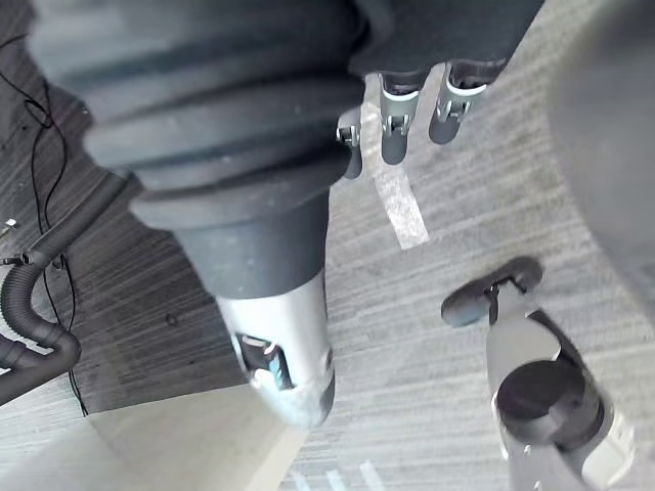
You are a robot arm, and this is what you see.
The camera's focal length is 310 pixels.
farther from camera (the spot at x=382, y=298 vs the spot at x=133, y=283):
the spot at x=133, y=283
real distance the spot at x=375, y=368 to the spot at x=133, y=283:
742 millimeters
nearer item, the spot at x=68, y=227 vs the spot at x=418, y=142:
the spot at x=418, y=142
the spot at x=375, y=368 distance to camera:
690 millimeters
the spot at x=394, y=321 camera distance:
651 millimeters
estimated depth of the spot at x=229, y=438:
680 millimeters
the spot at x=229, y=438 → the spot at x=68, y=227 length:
666 millimeters
